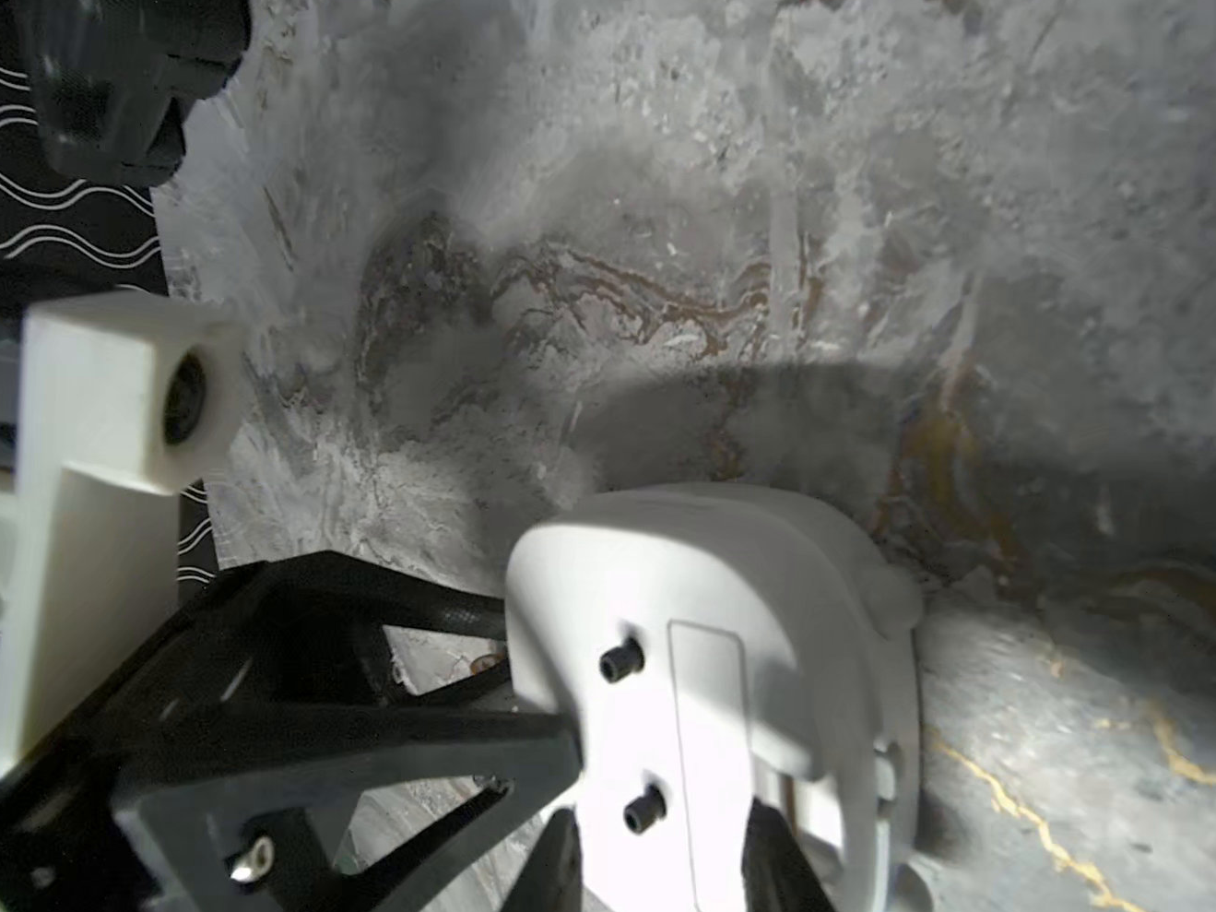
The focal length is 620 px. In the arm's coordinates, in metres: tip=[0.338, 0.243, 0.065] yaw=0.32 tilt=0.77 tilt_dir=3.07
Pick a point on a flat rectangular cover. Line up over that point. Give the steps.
Flat rectangular cover: pixel (706, 717)
Where the gripper would land: (739, 790)
Error right in the image ≈ -0.007 m
Error up in the image ≈ 0.011 m
Image right, in the arm's axes = (cos(yaw), sin(yaw)) = (cos(0.32), sin(0.32)) = (0.949, 0.315)
Image up, in the arm's axes = (-sin(yaw), cos(yaw)) = (-0.315, 0.949)
Move = error right × image right + error up × image up = -0.007 × (0.949, 0.315) + 0.011 × (-0.315, 0.949) = (-0.010, 0.008) m
Goal = tip + move = (0.338, 0.243) + (-0.010, 0.008) = (0.328, 0.251) m
Length of the move = √((-0.010)² + 0.008²) = 0.013 m
Lined up before moving (within 0.02 m)? 0.013 < 0.02, so yes
